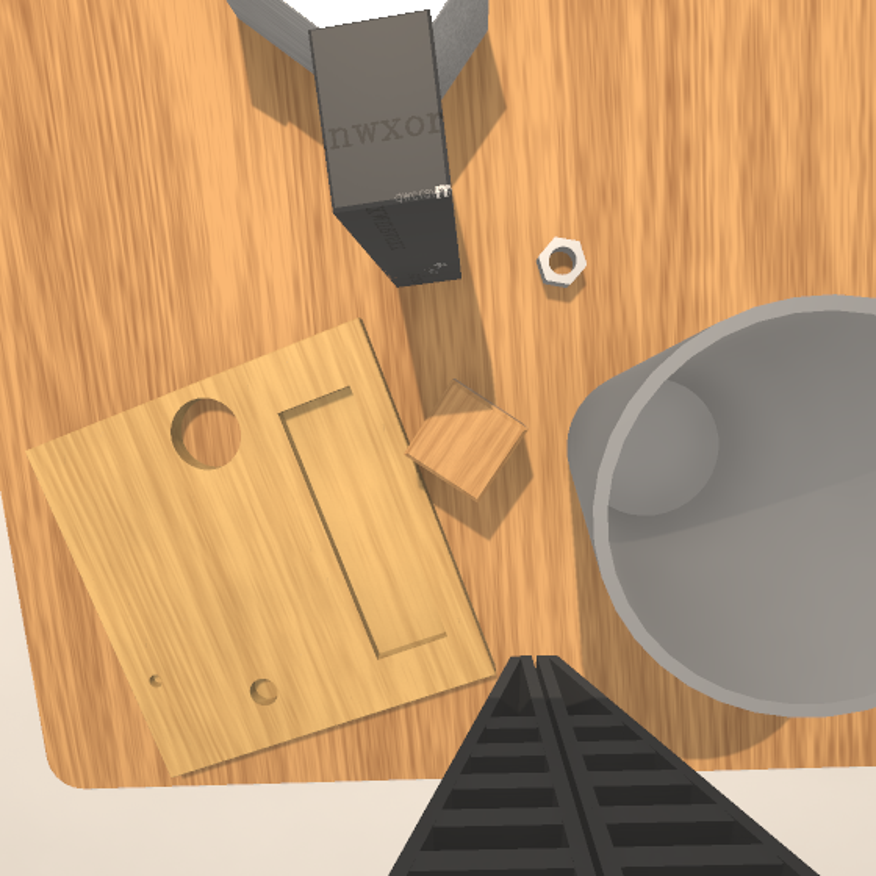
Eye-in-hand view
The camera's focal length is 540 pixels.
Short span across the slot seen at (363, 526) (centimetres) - 3.2cm
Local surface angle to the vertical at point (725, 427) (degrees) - 8°
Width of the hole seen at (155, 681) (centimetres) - 0.6cm
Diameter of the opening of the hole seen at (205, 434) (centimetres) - 3.0cm
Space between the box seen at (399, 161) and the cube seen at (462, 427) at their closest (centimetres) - 3.9cm
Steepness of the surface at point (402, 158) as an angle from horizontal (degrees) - 0°
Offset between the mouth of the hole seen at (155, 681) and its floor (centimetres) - 0.3cm
